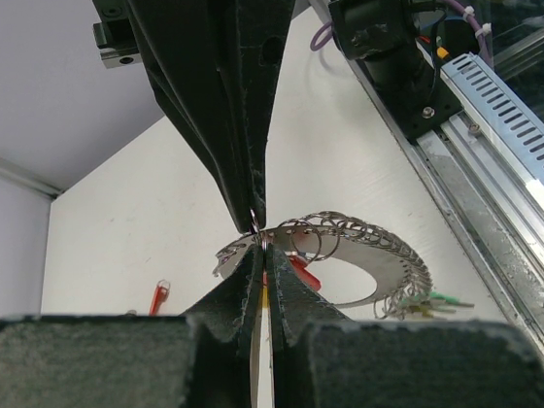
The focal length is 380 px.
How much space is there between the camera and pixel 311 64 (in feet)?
1.94

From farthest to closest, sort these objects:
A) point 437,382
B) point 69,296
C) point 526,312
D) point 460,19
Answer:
point 69,296 > point 460,19 > point 526,312 > point 437,382

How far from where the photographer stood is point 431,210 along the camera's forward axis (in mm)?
407

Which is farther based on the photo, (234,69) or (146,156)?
(146,156)

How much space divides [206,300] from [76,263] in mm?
724

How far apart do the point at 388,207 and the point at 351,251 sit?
0.881 feet

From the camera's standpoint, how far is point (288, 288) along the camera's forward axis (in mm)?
98

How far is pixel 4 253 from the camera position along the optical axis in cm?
73.9

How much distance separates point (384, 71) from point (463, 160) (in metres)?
0.14

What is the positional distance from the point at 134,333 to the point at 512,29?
54.8 centimetres

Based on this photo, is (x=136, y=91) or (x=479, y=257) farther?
(x=136, y=91)

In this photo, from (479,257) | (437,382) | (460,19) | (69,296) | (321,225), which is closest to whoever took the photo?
(437,382)

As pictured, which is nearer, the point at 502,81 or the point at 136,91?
the point at 502,81

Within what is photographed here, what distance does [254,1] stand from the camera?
0.11 metres

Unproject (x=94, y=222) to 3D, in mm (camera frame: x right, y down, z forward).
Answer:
(-346, 37, 735)

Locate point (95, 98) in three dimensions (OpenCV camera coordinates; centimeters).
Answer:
(-34.8, -20.8, 74.4)

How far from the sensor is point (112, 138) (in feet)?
2.73

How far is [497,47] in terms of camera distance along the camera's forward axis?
1.458ft

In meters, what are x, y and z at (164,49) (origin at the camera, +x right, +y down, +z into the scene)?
(-0.031, -0.045, 0.111)

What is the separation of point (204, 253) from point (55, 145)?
0.49 m

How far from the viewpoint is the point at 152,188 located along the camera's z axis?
0.68m

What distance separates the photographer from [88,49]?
664 mm

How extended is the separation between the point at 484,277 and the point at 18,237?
0.84 m
